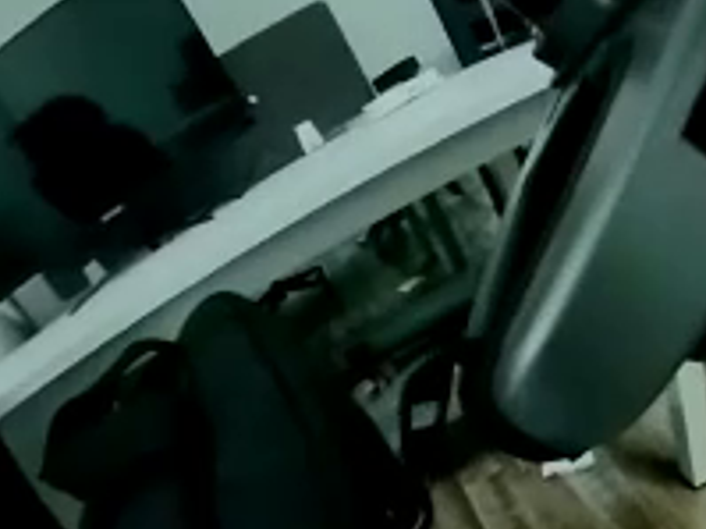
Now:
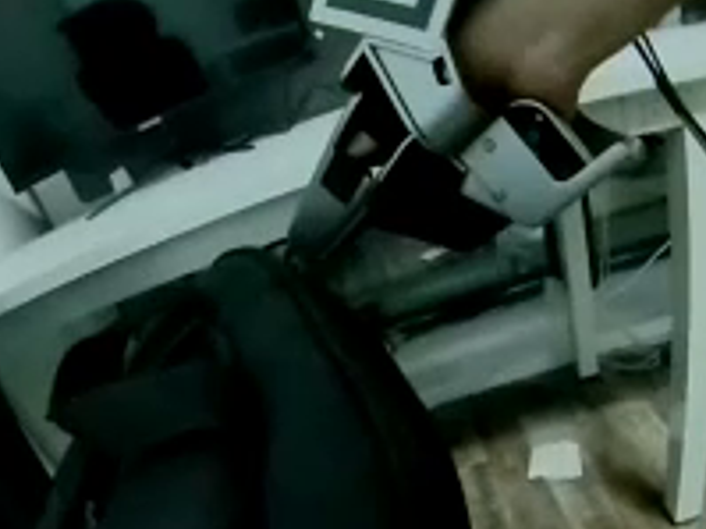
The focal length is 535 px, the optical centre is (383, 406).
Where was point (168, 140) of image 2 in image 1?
[132, 226]
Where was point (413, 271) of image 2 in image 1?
[392, 305]
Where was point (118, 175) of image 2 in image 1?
[92, 268]
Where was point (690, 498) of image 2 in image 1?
[703, 460]
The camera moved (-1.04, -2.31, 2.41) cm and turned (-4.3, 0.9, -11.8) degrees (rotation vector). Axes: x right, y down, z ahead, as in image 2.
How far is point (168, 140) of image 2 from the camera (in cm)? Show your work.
Match in image 1: (132, 226)
Lens distortion: too large to triangulate
Depth by eye ≈ 97.6 cm
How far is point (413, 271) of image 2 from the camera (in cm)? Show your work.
Match in image 1: (392, 305)
Lens distortion: small
With the camera's turn undone = (392, 305) rotated by (4.3, -0.9, 11.8) degrees = (409, 266)
Shift in y = 266 − 271 = -5 px, too small to triangulate
Depth by eye ≈ 189.5 cm
